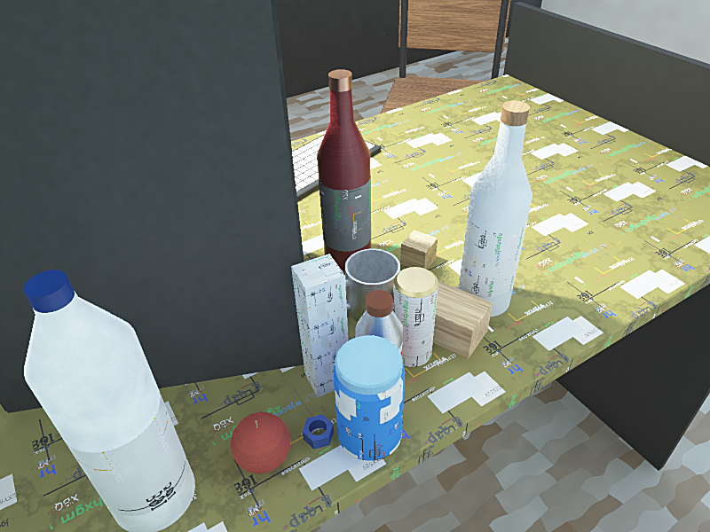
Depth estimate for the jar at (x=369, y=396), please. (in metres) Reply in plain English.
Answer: That's 0.563 m.
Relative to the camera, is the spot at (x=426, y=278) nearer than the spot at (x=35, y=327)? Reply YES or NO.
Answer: NO.
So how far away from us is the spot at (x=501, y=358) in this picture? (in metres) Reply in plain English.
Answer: Somewhere near 0.749 m.
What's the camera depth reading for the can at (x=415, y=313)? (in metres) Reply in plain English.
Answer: Maybe 0.672 m.
